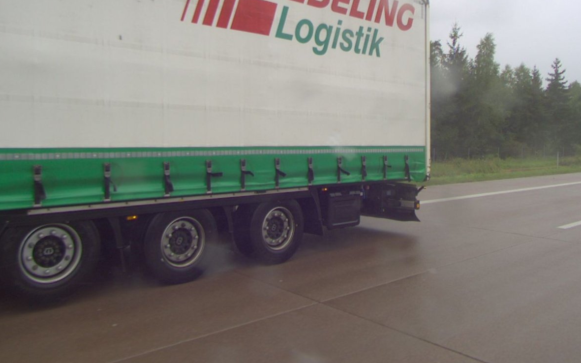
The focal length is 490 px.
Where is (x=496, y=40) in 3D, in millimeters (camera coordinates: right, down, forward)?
(21673, -14275, 50189)

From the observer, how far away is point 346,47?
21.8 feet

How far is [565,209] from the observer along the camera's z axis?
11378 millimetres

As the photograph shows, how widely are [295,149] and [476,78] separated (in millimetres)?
45144

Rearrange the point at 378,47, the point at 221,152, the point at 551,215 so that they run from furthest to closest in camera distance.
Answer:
the point at 551,215
the point at 378,47
the point at 221,152

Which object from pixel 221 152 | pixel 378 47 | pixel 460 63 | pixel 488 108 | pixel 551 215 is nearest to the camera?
pixel 221 152

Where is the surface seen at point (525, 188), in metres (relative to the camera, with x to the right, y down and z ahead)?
(8.00, 0.22, 16.53)

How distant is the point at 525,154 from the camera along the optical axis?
179 feet

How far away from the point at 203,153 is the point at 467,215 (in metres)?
6.92

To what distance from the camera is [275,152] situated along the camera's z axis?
588 cm

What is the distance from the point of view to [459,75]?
149ft

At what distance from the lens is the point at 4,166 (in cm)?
418

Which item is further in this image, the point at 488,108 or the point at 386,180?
the point at 488,108

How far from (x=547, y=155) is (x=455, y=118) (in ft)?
50.5

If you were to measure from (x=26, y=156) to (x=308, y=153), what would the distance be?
3.35 meters

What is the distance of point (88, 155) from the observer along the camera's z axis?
4.48m

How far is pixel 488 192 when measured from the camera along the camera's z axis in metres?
15.1

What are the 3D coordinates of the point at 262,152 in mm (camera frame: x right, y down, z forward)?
(-325, -334, 5773)

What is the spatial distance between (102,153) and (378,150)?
13.2 feet

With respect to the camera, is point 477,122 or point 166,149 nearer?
point 166,149

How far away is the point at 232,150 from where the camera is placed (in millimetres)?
5498

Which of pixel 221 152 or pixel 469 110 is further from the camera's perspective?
pixel 469 110

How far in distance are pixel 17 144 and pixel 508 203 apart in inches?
430
